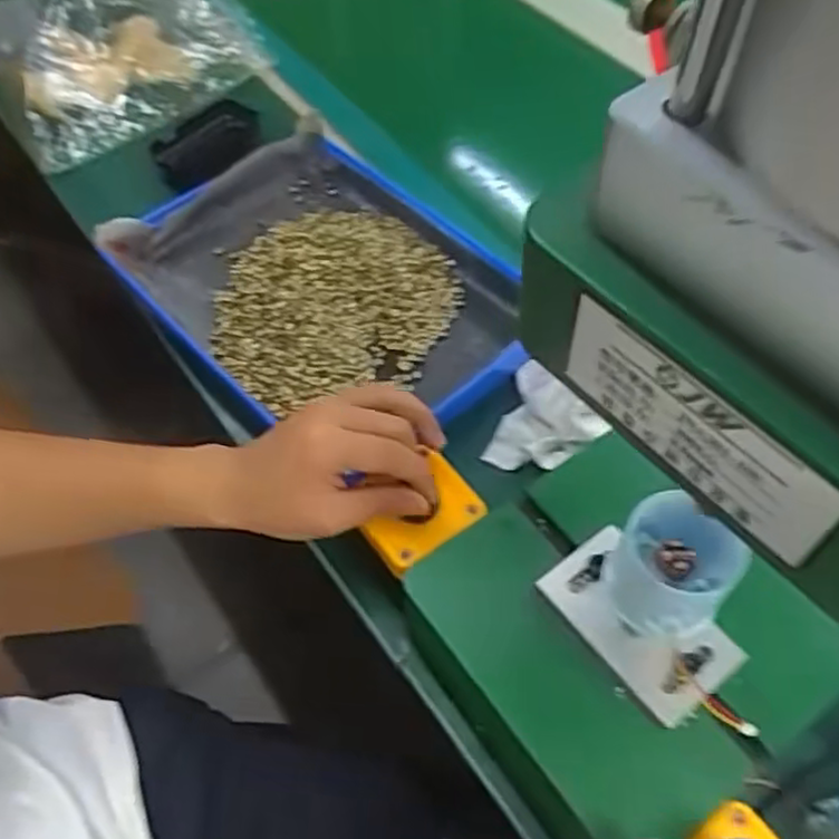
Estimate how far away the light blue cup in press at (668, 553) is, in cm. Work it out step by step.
Endpoints: (714, 517), (624, 624)
Actual size ~ 6.5 cm
Size in pixels = sqrt((714 - 624)**2 + (624 - 517)**2) = 140 px
Focal length ~ 780 px
Distance = focal length * actual size / size in pixels = 780 * 6.5 / 140 = 36.2 cm
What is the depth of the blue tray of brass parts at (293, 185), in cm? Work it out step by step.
Endpoints: (121, 277), (518, 280)
Actual size ~ 32.3 cm
Size in pixels = sqrt((518 - 121)**2 + (280 - 277)**2) = 397 px
Distance = focal length * actual size / size in pixels = 780 * 32.3 / 397 = 63.5 cm
